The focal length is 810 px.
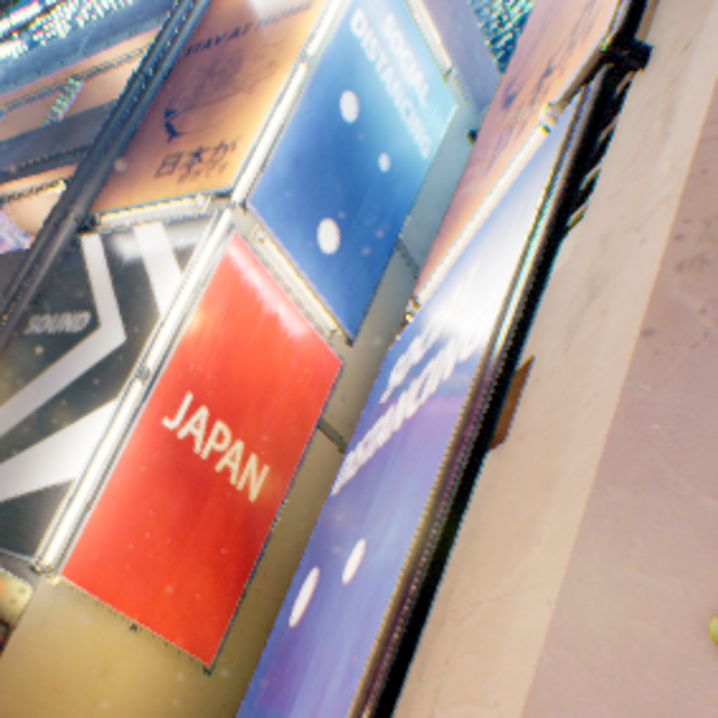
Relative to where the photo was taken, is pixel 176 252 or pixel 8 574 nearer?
pixel 8 574

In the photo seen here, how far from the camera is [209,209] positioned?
378 inches

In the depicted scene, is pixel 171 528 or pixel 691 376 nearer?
pixel 691 376

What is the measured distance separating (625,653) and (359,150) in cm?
986

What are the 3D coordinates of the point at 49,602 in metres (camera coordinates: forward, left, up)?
(7.18, 2.97, -2.34)

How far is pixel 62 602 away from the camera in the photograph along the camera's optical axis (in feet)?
24.0

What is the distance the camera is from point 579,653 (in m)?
2.05

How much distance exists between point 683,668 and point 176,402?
279 inches

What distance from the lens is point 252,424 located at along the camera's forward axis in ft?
31.3

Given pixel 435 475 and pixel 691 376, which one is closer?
pixel 691 376

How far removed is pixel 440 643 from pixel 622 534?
0.85 m

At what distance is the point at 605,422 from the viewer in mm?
2435

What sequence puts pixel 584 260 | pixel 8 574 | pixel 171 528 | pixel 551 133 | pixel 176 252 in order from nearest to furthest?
pixel 584 260 → pixel 551 133 → pixel 8 574 → pixel 171 528 → pixel 176 252

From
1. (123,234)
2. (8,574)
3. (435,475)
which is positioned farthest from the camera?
(123,234)

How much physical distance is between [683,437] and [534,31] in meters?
5.13

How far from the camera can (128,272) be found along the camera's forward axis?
9.29 metres

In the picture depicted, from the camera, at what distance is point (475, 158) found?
21.4ft

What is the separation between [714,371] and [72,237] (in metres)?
9.64

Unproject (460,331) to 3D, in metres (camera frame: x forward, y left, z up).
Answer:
(3.79, -0.40, 0.10)

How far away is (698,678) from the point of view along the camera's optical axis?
1.91 m

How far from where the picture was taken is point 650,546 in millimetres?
2145

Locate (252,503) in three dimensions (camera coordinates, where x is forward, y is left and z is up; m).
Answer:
(9.55, 1.31, -1.75)

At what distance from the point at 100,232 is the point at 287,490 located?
4.10m
